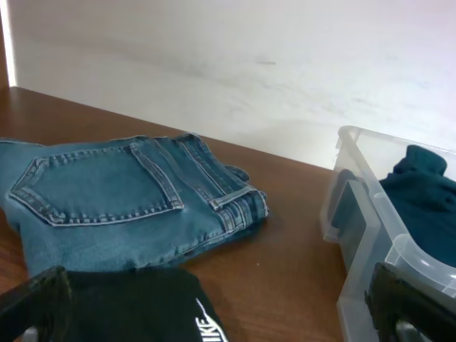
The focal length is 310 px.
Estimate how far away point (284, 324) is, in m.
0.289
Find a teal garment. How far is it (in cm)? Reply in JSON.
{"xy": [451, 229], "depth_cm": 31.1}
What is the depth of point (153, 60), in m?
0.598
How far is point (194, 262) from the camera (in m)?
0.334
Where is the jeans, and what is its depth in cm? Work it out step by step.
Position in the image: (120, 204)
Edge pixels: (1, 207), (264, 200)
Apparent size = sqrt((264 - 1)^2 + (207 - 200)^2) = 263 px
True size ≈ 26.3 cm
Depth = focal length * true size / apparent size = 310 * 26.3 / 263 = 31.0 cm
